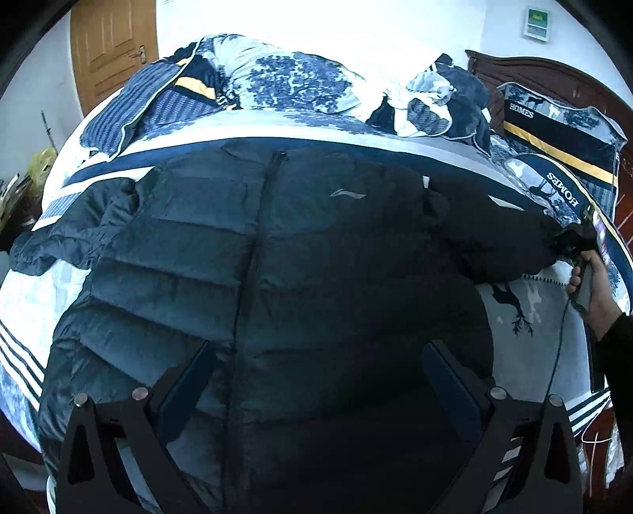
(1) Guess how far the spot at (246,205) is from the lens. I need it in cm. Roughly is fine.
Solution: 28 cm
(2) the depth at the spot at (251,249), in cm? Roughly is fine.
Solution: 25 cm
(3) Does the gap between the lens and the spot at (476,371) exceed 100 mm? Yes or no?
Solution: Yes
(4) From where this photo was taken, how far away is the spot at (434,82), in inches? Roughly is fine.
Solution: 19 in
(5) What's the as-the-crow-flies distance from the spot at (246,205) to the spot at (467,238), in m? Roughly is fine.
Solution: 0.30 m
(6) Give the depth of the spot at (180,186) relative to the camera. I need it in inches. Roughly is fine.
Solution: 12 in
